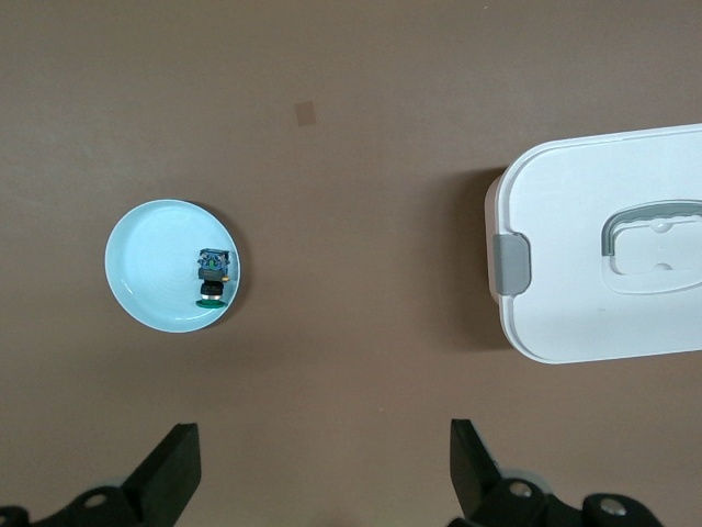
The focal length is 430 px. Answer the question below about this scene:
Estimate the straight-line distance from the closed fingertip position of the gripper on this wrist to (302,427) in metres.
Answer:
0.512

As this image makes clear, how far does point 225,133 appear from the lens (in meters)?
0.562

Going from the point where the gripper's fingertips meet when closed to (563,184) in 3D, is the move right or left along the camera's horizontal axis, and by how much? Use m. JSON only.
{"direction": "right", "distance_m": 0.219}

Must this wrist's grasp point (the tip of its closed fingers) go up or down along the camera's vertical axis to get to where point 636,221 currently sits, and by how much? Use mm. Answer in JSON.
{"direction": "up", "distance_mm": 110}

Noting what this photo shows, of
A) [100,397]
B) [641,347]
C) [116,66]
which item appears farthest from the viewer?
[100,397]

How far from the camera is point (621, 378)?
625 mm

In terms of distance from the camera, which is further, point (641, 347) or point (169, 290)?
point (169, 290)

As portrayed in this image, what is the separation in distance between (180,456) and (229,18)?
56.2 centimetres

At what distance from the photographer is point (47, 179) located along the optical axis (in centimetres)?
57.3

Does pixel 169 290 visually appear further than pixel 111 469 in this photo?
No

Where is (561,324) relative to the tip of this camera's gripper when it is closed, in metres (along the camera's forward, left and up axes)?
(0.284, -0.229, 0.003)

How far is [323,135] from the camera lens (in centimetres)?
56.3

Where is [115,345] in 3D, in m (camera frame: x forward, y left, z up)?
(0.616, 0.349, -0.112)

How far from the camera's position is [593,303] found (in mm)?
444

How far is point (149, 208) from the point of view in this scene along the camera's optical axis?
1.871 feet

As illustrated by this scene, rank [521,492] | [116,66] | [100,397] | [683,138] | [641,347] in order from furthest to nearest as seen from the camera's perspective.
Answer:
[100,397] > [116,66] > [641,347] > [683,138] > [521,492]

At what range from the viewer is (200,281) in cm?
59.6

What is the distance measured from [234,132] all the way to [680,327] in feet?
1.886

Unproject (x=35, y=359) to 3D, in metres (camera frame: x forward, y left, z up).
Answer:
(0.620, 0.470, -0.135)

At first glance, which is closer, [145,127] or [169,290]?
[145,127]

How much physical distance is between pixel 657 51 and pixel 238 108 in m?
0.548

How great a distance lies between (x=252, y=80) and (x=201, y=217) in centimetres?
19.3

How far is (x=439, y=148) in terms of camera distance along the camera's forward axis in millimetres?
566

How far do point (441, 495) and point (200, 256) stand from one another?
20.23 inches

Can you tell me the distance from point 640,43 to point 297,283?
0.547 meters

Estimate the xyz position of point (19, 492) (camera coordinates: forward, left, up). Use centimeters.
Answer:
(66.0, 52.2, -34.9)

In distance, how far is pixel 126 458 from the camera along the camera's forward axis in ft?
2.131
